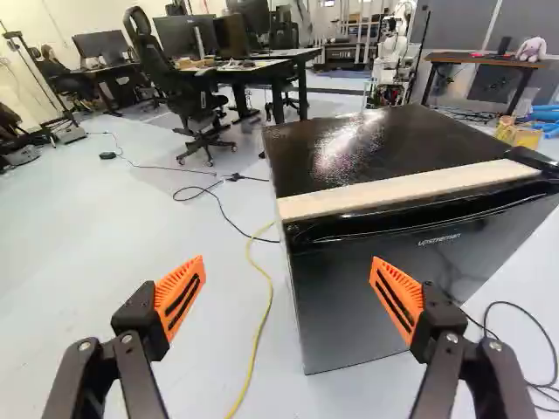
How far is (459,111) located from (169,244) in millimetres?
3767

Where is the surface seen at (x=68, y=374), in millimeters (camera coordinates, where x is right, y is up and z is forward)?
(-96, -68, 87)

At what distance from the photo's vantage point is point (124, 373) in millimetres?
89

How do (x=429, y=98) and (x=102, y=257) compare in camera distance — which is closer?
(x=102, y=257)

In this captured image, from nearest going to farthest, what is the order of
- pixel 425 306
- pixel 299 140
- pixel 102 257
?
pixel 425 306
pixel 299 140
pixel 102 257

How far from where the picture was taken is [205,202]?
5.563ft

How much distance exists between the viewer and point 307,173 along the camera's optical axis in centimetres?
37.1

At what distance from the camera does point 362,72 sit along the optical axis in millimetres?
5007

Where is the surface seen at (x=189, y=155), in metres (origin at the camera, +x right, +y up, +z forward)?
(-1.141, 0.720, 2.389)

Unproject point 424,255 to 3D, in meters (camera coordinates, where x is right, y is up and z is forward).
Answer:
(0.228, -0.062, 0.348)

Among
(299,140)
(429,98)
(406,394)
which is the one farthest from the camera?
(429,98)

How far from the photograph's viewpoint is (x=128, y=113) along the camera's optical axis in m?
4.04

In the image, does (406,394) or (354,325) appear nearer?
(354,325)

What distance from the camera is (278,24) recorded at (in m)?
2.20

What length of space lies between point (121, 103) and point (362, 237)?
6066 mm

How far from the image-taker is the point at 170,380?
826 mm

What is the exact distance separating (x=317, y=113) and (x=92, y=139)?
11.574 feet

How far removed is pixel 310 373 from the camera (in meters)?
0.79

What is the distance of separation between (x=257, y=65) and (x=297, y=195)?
1779mm

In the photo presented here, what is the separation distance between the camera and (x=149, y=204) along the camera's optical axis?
174.5cm

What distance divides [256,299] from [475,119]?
337.2 centimetres

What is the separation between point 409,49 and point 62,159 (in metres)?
4.64

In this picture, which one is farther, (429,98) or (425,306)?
(429,98)
